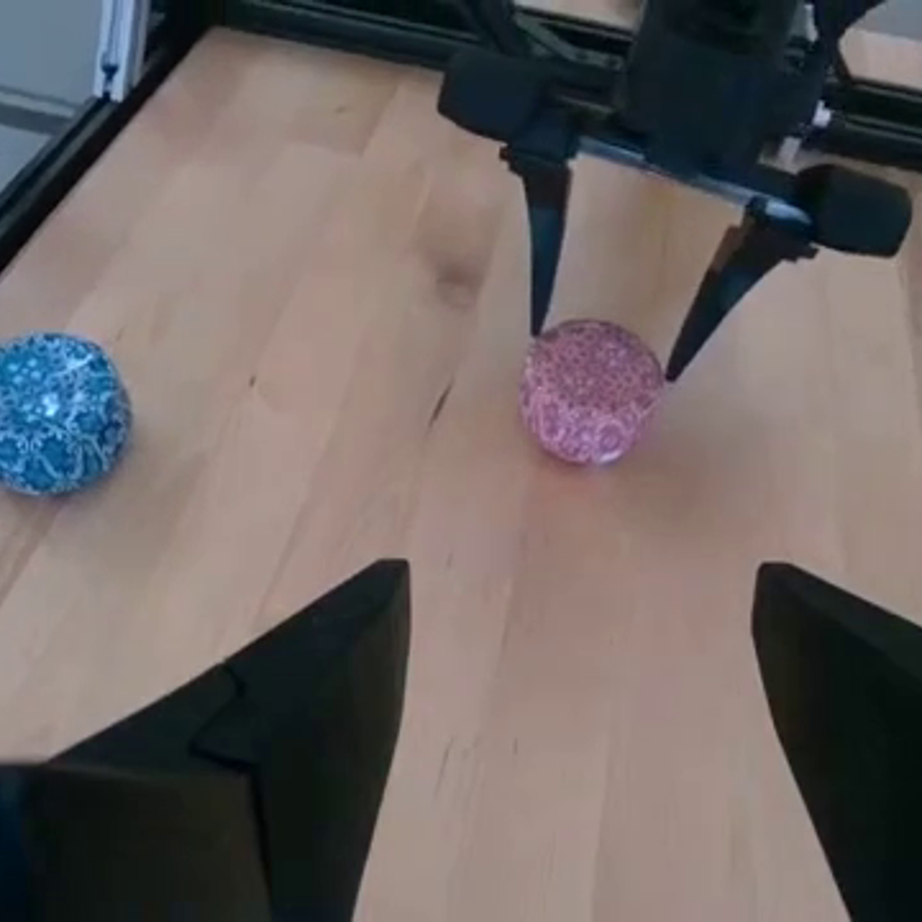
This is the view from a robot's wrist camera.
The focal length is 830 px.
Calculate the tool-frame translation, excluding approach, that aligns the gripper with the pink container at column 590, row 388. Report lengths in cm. Shift 2.2 cm right and 4.3 cm down.
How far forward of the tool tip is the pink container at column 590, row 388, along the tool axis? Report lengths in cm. About 25.1 cm, forward only.
